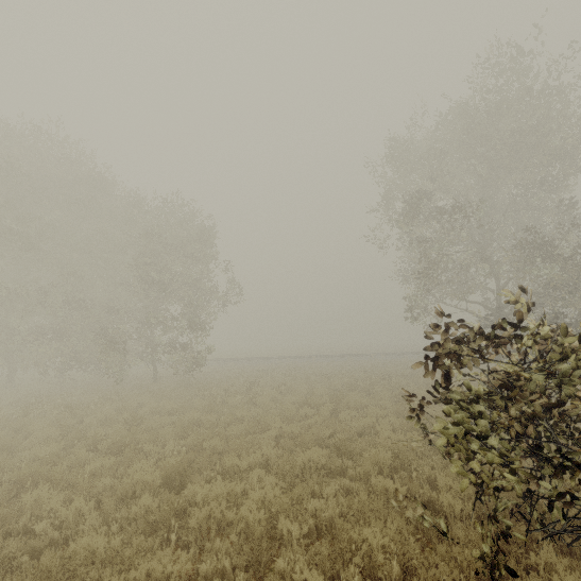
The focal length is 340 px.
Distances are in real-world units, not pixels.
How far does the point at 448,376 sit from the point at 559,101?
795 inches

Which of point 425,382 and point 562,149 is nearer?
point 562,149

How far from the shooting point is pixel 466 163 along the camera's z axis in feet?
59.0

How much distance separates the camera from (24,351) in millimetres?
23939

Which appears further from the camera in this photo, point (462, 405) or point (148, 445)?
point (148, 445)

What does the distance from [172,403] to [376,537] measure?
1201 cm

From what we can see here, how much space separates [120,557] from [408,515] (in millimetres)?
4016

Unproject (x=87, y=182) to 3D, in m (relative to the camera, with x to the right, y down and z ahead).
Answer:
(-11.99, -6.45, 20.58)

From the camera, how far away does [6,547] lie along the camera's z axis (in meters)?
4.92

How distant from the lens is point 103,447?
957 centimetres

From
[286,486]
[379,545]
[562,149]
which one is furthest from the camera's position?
[562,149]

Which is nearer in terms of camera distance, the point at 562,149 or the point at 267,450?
the point at 267,450

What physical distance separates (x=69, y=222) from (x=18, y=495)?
54.0ft

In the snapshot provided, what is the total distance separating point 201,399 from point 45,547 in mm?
10486

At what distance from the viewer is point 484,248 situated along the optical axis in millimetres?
19482

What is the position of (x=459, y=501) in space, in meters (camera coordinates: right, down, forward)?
(2.84, 3.53, 5.65)

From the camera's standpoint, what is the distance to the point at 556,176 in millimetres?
16776

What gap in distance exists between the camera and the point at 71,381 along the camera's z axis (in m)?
22.2

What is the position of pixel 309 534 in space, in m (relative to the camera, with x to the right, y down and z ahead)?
(0.33, 4.01, 5.67)

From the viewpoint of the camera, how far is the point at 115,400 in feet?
53.9

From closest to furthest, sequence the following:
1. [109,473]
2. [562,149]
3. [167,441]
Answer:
1. [109,473]
2. [167,441]
3. [562,149]

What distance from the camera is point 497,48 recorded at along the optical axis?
16.0 m

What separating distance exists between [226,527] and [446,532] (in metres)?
3.30
